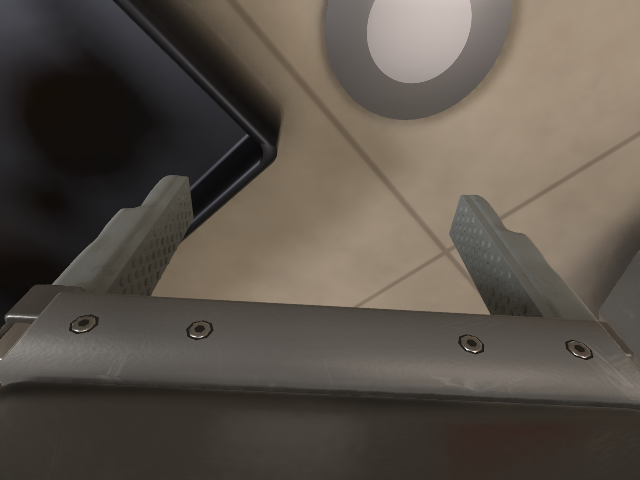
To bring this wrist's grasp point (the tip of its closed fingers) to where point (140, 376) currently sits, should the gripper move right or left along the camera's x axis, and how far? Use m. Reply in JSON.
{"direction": "left", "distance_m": 0.031}

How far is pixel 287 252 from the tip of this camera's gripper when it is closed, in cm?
38.5

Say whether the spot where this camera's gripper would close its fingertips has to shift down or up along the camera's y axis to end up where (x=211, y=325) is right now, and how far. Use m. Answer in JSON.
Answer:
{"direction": "down", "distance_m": 0.030}

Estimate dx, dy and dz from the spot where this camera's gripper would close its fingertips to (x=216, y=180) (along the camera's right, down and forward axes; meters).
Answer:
(-0.111, -0.049, 0.244)

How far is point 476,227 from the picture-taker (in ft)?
0.47

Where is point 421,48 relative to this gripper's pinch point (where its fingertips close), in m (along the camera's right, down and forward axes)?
(0.098, -0.175, 0.218)

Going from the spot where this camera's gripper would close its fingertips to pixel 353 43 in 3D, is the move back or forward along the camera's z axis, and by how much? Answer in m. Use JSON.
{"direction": "forward", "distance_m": 0.216}

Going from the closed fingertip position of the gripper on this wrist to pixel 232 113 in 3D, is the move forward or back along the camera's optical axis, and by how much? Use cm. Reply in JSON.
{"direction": "forward", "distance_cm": 15.0}

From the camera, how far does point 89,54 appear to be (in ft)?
1.26

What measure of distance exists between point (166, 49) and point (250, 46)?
0.13 m

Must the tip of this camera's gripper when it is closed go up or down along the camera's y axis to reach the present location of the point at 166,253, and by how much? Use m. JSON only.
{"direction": "down", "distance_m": 0.019}

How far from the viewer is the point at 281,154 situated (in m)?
0.46

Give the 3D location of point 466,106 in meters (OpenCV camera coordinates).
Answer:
(0.164, -0.150, 0.432)

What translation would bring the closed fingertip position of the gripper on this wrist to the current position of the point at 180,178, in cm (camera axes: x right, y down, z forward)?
(-5.7, -1.0, -1.0)

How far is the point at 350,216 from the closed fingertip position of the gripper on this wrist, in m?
0.35

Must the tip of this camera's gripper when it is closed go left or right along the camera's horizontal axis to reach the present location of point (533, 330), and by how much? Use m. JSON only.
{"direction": "right", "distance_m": 0.040}

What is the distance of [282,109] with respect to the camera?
0.42 m

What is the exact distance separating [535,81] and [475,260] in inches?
14.77

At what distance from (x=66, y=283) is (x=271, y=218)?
1.368 ft

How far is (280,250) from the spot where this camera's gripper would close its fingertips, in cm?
38.4
